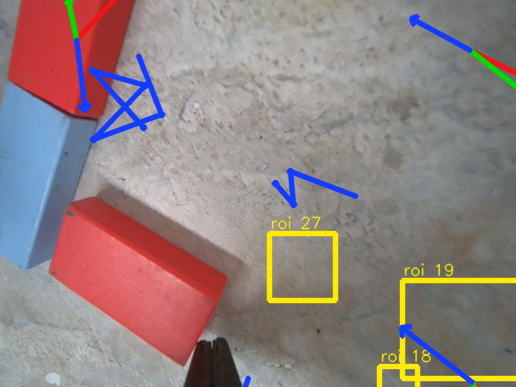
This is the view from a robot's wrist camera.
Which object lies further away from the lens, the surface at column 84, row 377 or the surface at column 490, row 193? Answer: The surface at column 84, row 377 is more distant.
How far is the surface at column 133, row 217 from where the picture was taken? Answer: The camera is 10.1 centimetres from the surface at column 133, row 217.
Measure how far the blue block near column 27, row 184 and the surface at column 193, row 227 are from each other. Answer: My estimate is 6.2 centimetres.
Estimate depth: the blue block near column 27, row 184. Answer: About 8.6 centimetres from the camera.
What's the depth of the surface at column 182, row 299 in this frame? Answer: 8.4 centimetres, roughly.
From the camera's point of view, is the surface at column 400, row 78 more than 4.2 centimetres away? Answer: Yes
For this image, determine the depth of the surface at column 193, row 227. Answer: The camera is 9.9 centimetres from the surface at column 193, row 227.
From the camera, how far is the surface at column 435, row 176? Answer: It's roughly 8.8 centimetres from the lens.
